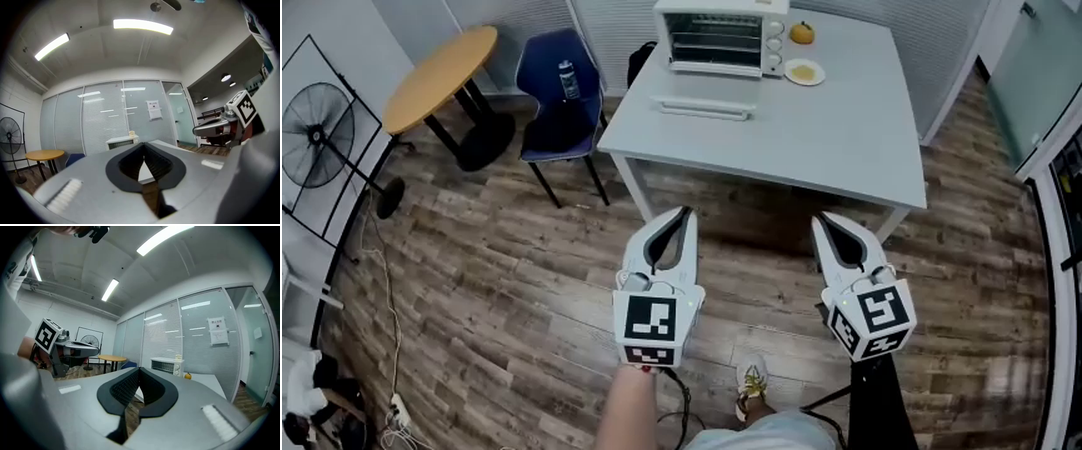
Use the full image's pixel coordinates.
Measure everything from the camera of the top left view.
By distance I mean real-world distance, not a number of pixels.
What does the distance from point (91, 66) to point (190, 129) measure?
12.592 feet

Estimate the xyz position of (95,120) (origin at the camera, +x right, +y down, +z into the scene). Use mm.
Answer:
(-1001, 204, 1278)

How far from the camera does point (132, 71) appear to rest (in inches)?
68.63

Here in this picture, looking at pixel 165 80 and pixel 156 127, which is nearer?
pixel 156 127

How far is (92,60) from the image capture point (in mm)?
1642

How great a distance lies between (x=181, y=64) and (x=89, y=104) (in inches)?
130.13

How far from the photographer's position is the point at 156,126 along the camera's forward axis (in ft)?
4.868

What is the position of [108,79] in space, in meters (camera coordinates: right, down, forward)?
(-0.842, -0.856, 1.567)

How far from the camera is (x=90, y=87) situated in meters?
1.440

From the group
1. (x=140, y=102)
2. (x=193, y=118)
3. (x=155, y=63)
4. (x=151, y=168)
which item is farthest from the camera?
(x=155, y=63)

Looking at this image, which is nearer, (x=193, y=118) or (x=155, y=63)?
(x=193, y=118)

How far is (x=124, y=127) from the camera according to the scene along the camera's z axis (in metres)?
1.357

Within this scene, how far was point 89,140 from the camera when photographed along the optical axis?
114.4cm

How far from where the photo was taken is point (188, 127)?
1937 mm

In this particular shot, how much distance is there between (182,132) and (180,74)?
7.244 feet

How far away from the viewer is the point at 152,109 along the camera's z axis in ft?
5.087

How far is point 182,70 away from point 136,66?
173.7 centimetres
